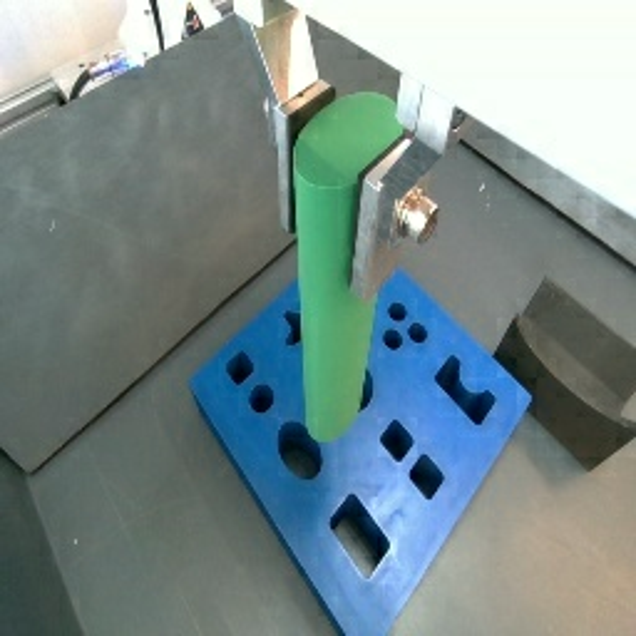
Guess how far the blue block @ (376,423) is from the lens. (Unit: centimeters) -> Close to 34.9 centimeters.
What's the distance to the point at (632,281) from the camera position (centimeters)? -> I'd estimate 48.5 centimeters.
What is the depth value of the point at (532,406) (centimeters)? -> 39.8 centimeters from the camera.
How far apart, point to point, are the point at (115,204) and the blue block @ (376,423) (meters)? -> Approximately 0.304 meters.
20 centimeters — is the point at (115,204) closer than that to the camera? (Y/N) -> N
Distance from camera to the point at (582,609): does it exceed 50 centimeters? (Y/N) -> N
